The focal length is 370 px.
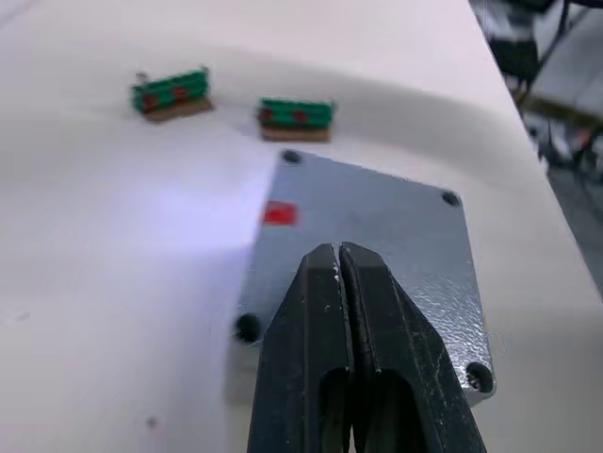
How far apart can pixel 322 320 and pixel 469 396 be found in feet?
0.18

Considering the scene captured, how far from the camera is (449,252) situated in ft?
0.39

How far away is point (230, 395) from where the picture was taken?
0.12 meters

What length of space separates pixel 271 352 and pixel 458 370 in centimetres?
5.5

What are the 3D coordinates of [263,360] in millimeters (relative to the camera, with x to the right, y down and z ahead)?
(-6, 22, 61)

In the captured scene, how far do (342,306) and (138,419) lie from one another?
86mm

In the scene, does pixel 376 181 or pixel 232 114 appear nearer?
pixel 376 181

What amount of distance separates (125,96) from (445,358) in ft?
0.72

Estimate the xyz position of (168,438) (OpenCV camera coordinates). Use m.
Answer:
(-0.041, 0.065, 0.112)

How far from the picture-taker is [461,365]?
3.67 inches

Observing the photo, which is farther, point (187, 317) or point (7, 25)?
point (7, 25)

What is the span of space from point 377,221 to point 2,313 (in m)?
0.13

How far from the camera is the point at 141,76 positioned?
22.7cm

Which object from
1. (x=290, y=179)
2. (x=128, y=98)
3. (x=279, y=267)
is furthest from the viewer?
(x=128, y=98)

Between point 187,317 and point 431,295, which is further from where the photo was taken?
point 187,317

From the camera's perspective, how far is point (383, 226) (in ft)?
0.39

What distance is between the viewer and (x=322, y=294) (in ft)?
0.23

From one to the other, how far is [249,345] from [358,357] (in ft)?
0.10

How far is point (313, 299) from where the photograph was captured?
0.07 metres

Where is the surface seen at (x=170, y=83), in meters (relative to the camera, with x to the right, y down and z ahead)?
(-0.073, -0.079, 0.203)

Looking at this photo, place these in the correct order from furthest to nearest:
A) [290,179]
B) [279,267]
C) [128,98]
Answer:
[128,98] → [290,179] → [279,267]

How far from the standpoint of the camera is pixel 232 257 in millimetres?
156

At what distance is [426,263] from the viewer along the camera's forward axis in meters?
0.11
